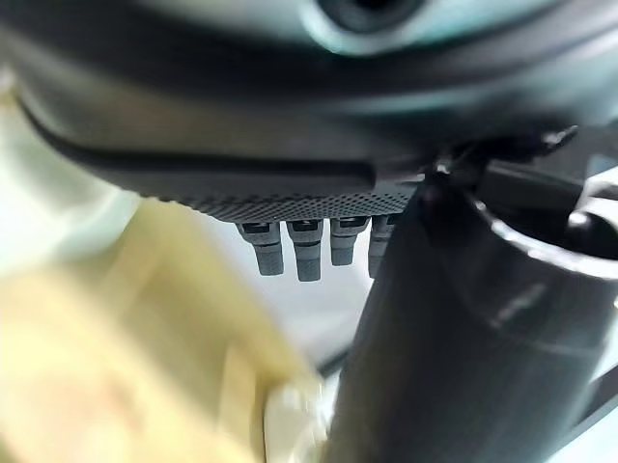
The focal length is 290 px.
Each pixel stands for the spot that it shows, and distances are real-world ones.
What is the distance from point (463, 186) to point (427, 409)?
4.8cm

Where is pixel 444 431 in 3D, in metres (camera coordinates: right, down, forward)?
(0.027, 0.041, 0.064)

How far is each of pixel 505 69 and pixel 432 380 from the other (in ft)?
0.19

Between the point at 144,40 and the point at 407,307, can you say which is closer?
the point at 144,40

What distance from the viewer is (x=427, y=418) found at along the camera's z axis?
2.58 inches

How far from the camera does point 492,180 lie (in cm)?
5.2

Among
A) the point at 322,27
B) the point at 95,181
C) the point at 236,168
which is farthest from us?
the point at 95,181

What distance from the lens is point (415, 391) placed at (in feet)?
0.22

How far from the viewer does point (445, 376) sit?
61 millimetres

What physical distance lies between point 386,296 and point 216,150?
0.05 metres

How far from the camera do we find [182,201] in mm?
77

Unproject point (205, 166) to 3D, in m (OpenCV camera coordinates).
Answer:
(-0.025, -0.017, 0.063)

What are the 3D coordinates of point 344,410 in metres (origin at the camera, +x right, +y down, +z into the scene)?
(0.007, 0.050, 0.089)

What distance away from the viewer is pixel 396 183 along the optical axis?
0.07 metres

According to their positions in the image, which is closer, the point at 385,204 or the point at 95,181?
the point at 385,204

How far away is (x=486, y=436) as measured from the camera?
0.200 feet

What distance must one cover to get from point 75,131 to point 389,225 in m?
0.10

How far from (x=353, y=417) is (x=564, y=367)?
5.4 cm

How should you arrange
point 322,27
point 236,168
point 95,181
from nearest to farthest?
point 322,27, point 236,168, point 95,181

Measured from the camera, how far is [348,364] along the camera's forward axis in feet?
0.29

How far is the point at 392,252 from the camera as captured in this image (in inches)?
2.71

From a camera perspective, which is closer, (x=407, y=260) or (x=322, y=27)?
(x=322, y=27)
